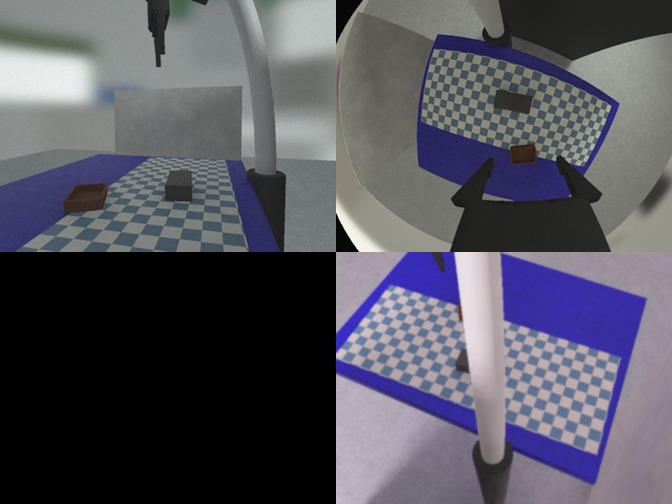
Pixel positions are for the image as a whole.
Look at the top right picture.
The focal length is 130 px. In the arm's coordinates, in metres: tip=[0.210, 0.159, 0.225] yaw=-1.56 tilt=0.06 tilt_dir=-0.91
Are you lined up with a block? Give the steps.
Block: at (512, 101)
Spot straight below the gripper: (519, 114)
Gap right in the image ≈ -0.017 m
Gap up in the image ≈ 0.042 m
Image right, in the arm's axes = (cos(yaw), sin(yaw)) = (cos(-1.56), sin(-1.56)) = (0.011, -1.000)
Image up, in the arm's axes = (-sin(yaw), cos(yaw)) = (1.000, 0.011)
Move = gap right × image right + gap up × image up = -0.017 × (0.011, -1.000) + 0.042 × (1.000, 0.011) = (0.042, 0.017) m
Target = tip + move = (0.210, 0.159) + (0.042, 0.017) = (0.252, 0.176) m
Distance to move = √(0.042² + 0.017²) = 0.045 m
Lined up (within 0.02 m)? 0.045 ≥ 0.02, so no
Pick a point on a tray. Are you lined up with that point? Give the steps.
Tray: at (523, 154)
Spot straight below the gripper: (519, 114)
Gap right in the image ≈ 0.010 m
Gap up in the image ≈ -0.145 m
Image right, in the arm's axes = (cos(yaw), sin(yaw)) = (cos(-1.56), sin(-1.56)) = (0.011, -1.000)
Image up, in the arm's axes = (-sin(yaw), cos(yaw)) = (1.000, 0.011)
Move = gap right × image right + gap up × image up = 0.010 × (0.011, -1.000) + (-0.145) × (1.000, 0.011) = (-0.145, -0.012) m
Target = tip + move = (0.210, 0.159) + (-0.145, -0.012) = (0.065, 0.147) m
Distance to move = √((-0.145)² + (-0.012)²) = 0.145 m
Lined up (within 0.02 m)? 0.145 ≥ 0.02, so no
